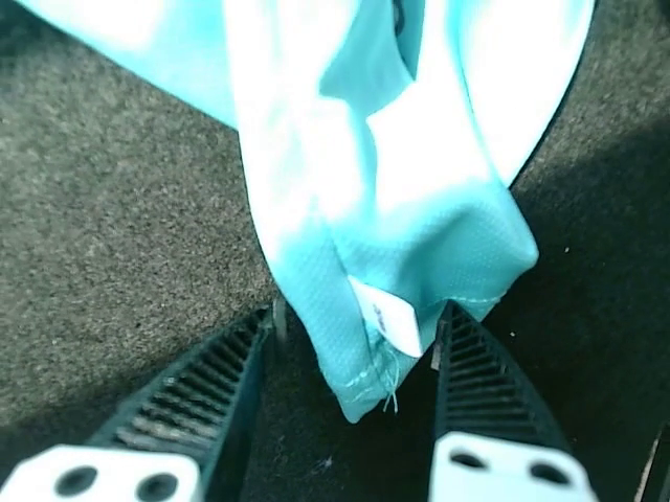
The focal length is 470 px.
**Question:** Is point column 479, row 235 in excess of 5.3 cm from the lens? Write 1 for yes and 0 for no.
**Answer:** 1

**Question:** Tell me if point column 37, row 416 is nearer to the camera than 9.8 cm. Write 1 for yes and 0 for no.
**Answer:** 0

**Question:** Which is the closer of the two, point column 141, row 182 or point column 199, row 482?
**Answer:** Point column 199, row 482

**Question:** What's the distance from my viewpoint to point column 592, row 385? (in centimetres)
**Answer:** 15.6 cm

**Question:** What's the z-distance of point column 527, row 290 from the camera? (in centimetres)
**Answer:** 14.8 cm

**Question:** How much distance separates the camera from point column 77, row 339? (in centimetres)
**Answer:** 14.5 cm

